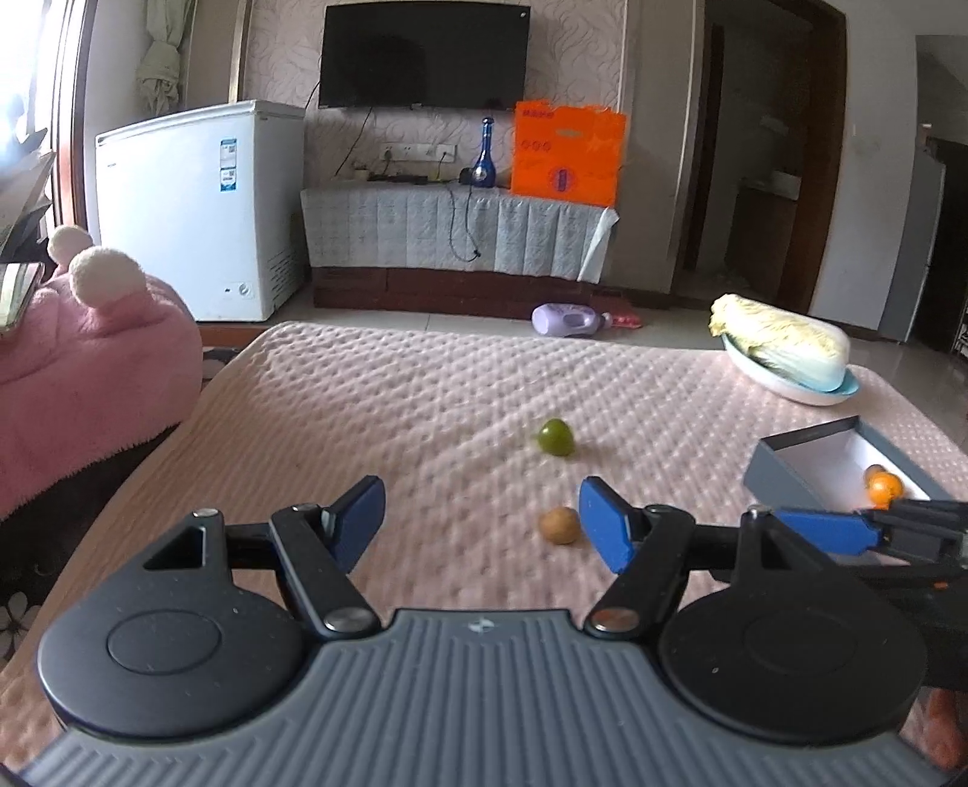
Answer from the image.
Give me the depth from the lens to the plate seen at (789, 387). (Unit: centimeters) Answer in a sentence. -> From the lens, the plate seen at (789, 387) is about 41.6 centimeters away.
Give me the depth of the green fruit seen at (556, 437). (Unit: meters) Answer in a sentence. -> From the lens, the green fruit seen at (556, 437) is about 0.332 meters away.
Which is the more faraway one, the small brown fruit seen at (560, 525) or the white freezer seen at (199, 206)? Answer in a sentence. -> Checking the small brown fruit seen at (560, 525) against the white freezer seen at (199, 206), the farther from the camera turns out to be the white freezer.
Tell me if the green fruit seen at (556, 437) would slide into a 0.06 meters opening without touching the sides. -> Yes
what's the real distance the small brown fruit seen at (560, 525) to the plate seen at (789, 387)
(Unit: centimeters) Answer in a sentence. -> From the small brown fruit seen at (560, 525) to the plate seen at (789, 387) it is 34.4 centimeters.
